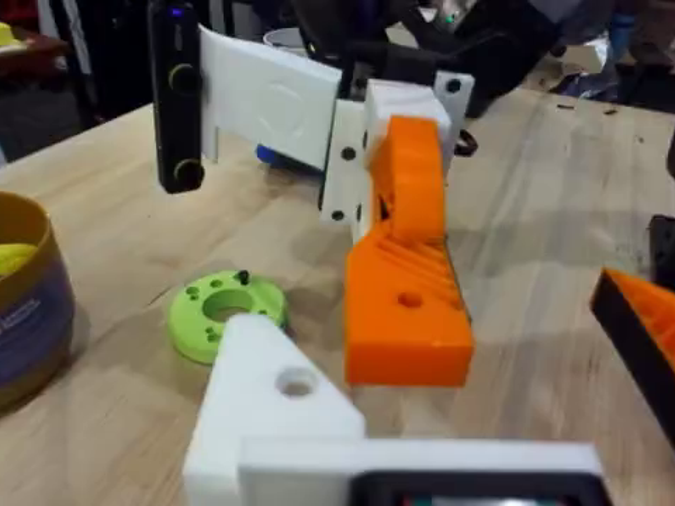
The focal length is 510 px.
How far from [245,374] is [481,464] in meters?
0.059

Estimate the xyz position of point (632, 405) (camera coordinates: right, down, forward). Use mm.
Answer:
(204, 106, 346)

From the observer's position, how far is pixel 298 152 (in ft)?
1.002

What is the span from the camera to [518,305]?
1.402ft

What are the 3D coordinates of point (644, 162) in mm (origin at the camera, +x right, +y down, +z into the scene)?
(411, -121, 668)

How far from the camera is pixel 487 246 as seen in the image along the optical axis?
49.9cm

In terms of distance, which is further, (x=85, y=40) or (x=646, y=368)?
(x=85, y=40)

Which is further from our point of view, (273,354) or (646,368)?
(646,368)

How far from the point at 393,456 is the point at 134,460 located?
259 mm

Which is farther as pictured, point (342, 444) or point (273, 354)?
point (273, 354)

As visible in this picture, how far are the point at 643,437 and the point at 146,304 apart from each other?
14.76 inches

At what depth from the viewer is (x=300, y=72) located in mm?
283

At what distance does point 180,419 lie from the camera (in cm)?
33.2

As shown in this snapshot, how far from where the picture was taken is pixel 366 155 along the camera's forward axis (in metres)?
0.235

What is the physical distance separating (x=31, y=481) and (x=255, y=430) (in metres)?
0.259

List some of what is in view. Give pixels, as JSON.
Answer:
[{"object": "bright-green disc", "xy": [227, 312]}]

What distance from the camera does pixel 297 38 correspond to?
89.7 centimetres

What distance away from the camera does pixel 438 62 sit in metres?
0.256
